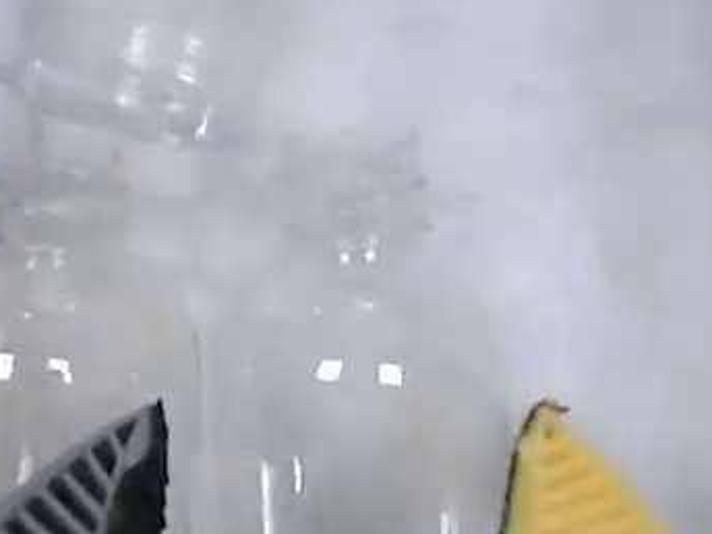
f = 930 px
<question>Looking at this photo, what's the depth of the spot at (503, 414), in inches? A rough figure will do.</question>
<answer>6 inches</answer>
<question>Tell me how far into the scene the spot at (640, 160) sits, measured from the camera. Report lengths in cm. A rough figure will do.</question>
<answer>15 centimeters</answer>
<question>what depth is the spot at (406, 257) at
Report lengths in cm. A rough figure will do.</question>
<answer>15 centimeters</answer>
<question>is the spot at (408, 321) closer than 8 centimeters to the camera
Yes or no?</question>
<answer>no</answer>
